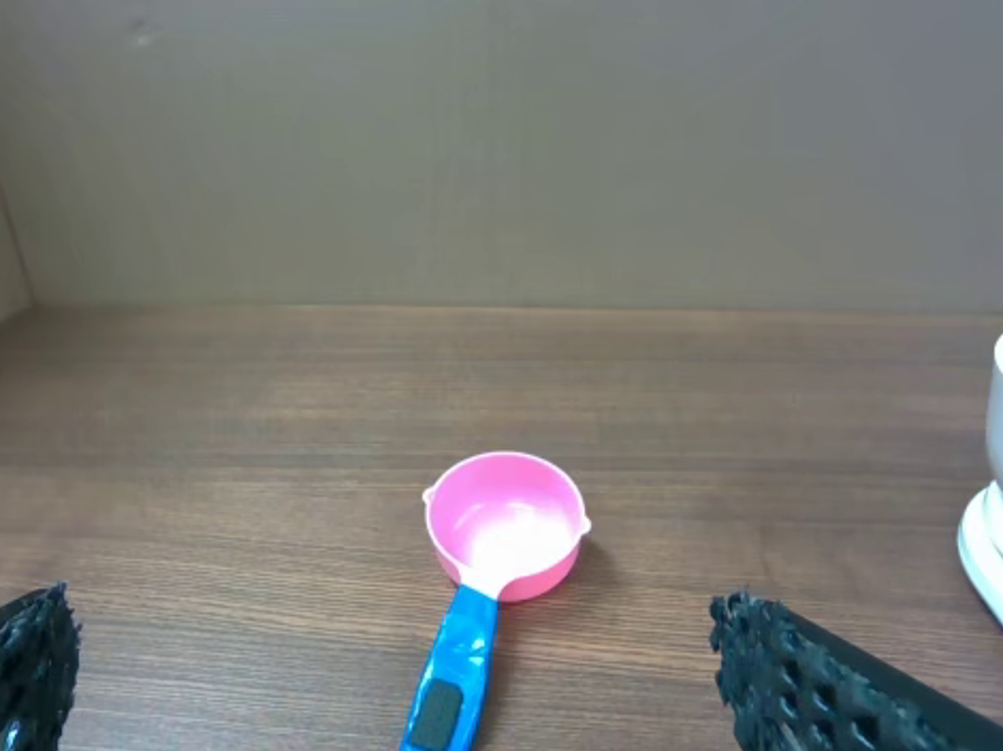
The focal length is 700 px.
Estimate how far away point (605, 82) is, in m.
0.522
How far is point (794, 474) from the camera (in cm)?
38.9
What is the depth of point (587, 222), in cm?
57.6
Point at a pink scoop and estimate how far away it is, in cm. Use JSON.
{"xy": [508, 523], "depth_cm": 34.9}
